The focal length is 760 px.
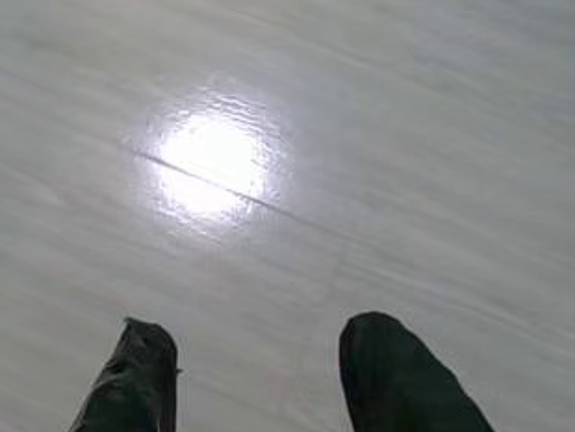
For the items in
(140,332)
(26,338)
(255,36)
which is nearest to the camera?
(140,332)

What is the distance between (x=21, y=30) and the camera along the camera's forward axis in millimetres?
722

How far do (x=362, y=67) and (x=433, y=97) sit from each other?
2.85 inches

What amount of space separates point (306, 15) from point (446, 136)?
0.180 metres

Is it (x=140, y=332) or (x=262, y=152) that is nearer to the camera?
(x=140, y=332)

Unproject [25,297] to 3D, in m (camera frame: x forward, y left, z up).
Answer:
(0.638, 0.230, -0.071)

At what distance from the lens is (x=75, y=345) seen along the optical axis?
0.633 m

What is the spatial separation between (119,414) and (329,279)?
611mm

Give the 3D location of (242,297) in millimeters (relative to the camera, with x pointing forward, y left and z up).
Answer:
(666, 41, -72)

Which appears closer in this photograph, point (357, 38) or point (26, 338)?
point (26, 338)

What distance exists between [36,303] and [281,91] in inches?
11.88

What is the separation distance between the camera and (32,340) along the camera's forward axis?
62.9cm

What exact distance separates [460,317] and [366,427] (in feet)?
2.022

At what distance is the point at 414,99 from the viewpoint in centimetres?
75.2

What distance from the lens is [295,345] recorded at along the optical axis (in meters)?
0.661

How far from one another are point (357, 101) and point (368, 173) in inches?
2.90

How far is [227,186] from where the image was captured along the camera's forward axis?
27.35 inches

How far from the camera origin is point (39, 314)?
25.05 inches

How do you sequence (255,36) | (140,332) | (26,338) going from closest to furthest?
(140,332)
(26,338)
(255,36)

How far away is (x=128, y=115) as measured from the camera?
27.64 inches

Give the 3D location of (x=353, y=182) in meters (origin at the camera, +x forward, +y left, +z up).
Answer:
(0.713, -0.058, 0.030)

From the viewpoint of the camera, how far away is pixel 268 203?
695 mm
